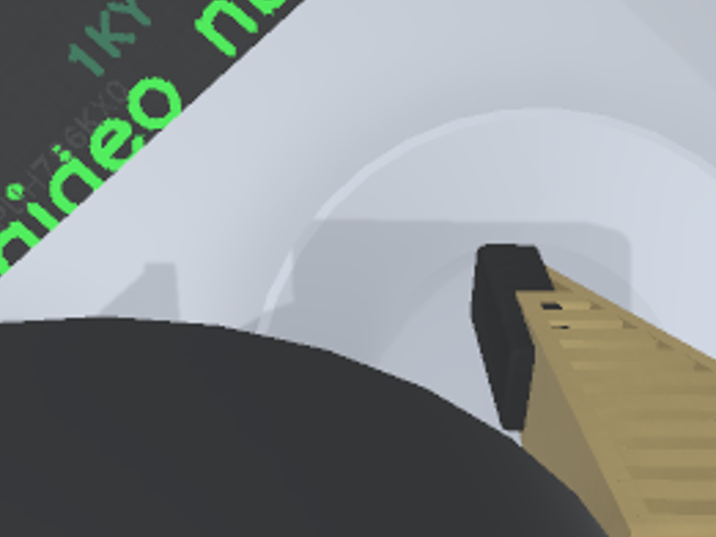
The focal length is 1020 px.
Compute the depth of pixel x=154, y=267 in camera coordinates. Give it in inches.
Approximately 12.3 inches
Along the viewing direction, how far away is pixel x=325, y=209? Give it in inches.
Approximately 11.8 inches
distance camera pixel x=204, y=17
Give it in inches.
Approximately 12.6 inches
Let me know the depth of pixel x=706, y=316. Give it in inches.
Approximately 13.3 inches
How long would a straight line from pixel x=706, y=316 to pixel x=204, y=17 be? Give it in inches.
Approximately 7.3 inches
